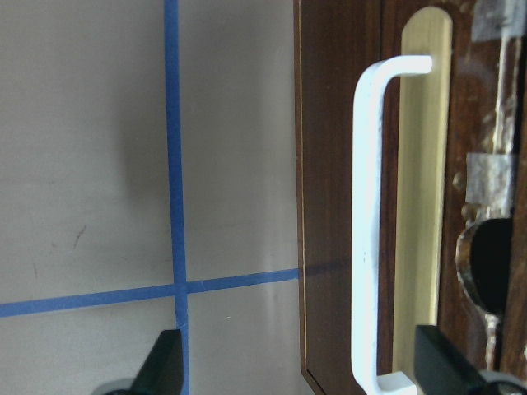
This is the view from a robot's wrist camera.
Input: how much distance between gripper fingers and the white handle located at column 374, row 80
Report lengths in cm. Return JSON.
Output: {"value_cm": 11.2}
